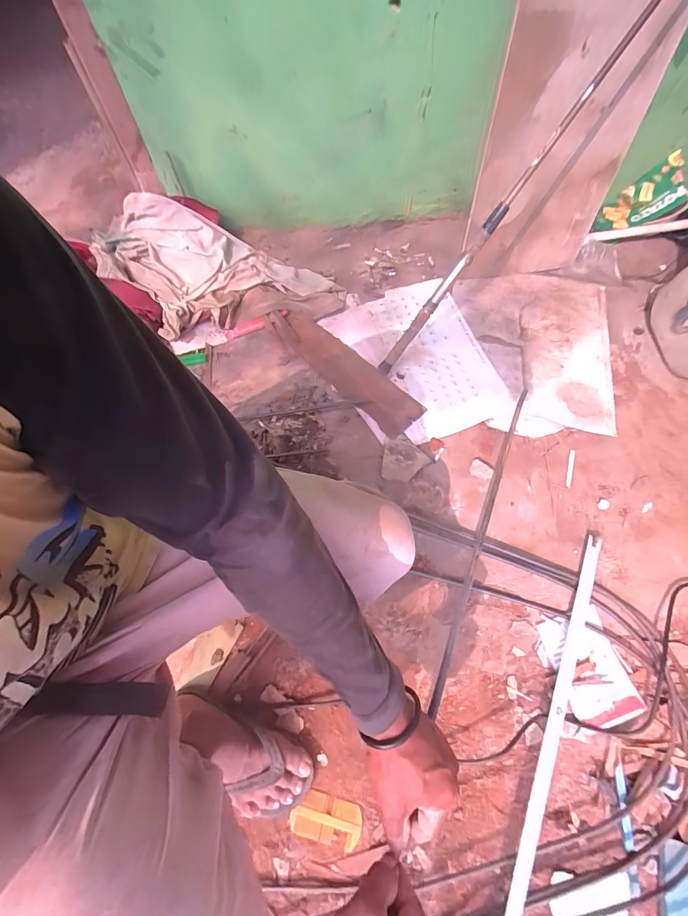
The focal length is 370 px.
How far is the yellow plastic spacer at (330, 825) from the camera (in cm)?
55.5
